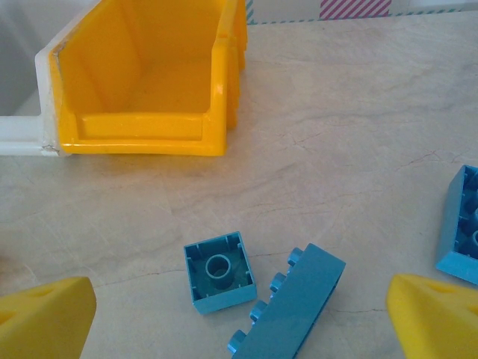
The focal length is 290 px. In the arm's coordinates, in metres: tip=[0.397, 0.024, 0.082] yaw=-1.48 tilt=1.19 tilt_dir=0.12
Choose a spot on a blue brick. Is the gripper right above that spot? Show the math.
Blue brick: pixel (221, 278)
Going straight down, the gripper lands at: (247, 326)
Error right in the image ≈ -0.013 m
Error up in the image ≈ 0.024 m
Image right, in the arm's axes = (cos(yaw), sin(yaw)) = (cos(-1.48), sin(-1.48)) = (0.091, -0.996)
Image up, in the arm's axes = (-sin(yaw), cos(yaw)) = (0.996, 0.091)
Move = error right * image right + error up * image up = -0.013 * (0.091, -0.996) + 0.024 * (0.996, 0.091) = (0.023, 0.015) m
Goal = tip + move = (0.397, 0.024) + (0.023, 0.015) = (0.420, 0.039) m
Length of the move = sqrt(0.023^2 + 0.015^2) = 0.027 m
Lined up (within 0.02 m)? 0.027 >= 0.02, so no
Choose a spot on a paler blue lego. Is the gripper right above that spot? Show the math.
Paler blue lego: pixel (282, 323)
Going straight down, the gripper lands at: (247, 326)
Error right in the image ≈ 0.014 m
Error up in the image ≈ 0.001 m
Image right, in the arm's axes = (cos(yaw), sin(yaw)) = (cos(-1.48), sin(-1.48)) = (0.091, -0.996)
Image up, in the arm's axes = (-sin(yaw), cos(yaw)) = (0.996, 0.091)
Move = error right * image right + error up * image up = 0.014 * (0.091, -0.996) + 0.001 * (0.996, 0.091) = (0.002, -0.014) m
Goal = tip + move = (0.397, 0.024) + (0.002, -0.014) = (0.399, 0.010) m
Length of the move = sqrt(0.002^2 + (-0.014)^2) = 0.014 m
Lined up (within 0.02 m)? 0.014 < 0.02, so yes
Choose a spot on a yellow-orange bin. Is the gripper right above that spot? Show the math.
Yellow-orange bin: pixel (145, 72)
Going straight down, the gripper lands at: (247, 326)
Error right in the image ≈ -0.105 m
Error up in the image ≈ 0.260 m
Image right, in the arm's axes = (cos(yaw), sin(yaw)) = (cos(-1.48), sin(-1.48)) = (0.091, -0.996)
Image up, in the arm's axes = (-sin(yaw), cos(yaw)) = (0.996, 0.091)
Move = error right * image right + error up * image up = -0.105 * (0.091, -0.996) + 0.260 * (0.996, 0.091) = (0.249, 0.128) m
Goal = tip + move = (0.397, 0.024) + (0.249, 0.128) = (0.646, 0.152) m
Length of the move = sqrt(0.249^2 + 0.128^2) = 0.280 m
Lined up (within 0.02 m)? 0.280 >= 0.02, so no
